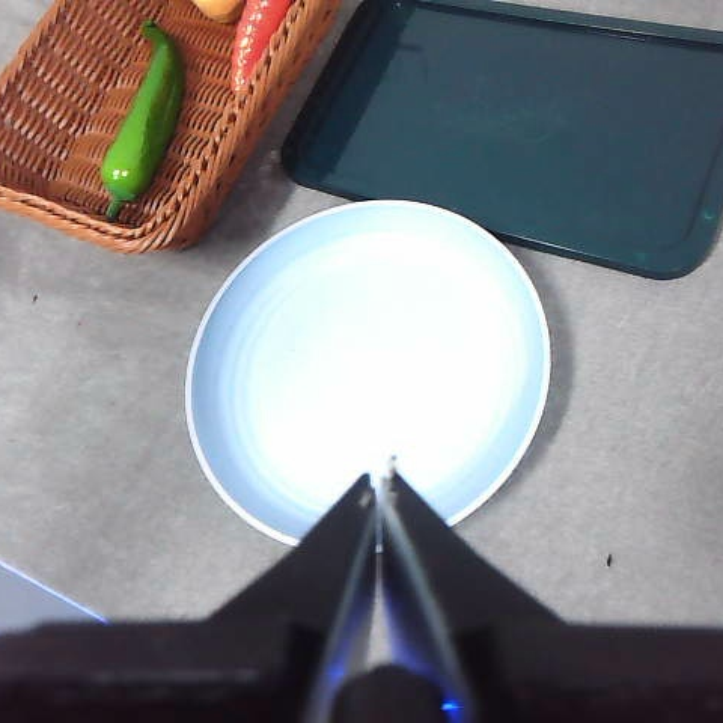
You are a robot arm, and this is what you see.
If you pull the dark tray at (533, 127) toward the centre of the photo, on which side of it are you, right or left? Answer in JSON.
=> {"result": "left"}
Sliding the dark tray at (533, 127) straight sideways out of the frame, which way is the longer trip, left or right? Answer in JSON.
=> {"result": "left"}
